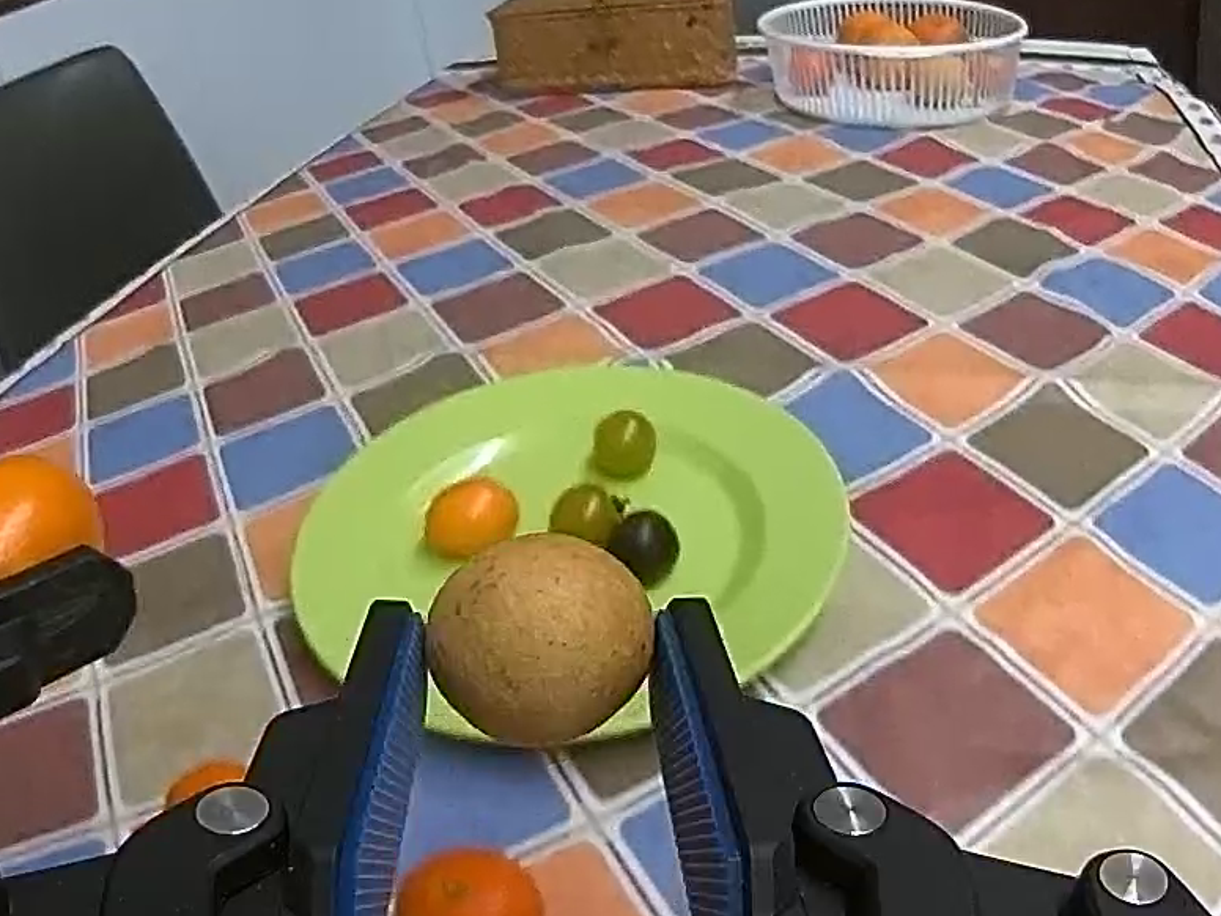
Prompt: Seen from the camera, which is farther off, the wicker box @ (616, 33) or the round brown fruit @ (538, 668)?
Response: wicker box

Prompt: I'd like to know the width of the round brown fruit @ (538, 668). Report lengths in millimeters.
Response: 27

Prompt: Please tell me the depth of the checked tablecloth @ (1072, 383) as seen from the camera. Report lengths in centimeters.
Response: 42.4

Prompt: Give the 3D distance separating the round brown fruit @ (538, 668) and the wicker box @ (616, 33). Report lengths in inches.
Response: 36.5

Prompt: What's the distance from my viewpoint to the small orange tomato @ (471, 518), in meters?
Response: 0.371

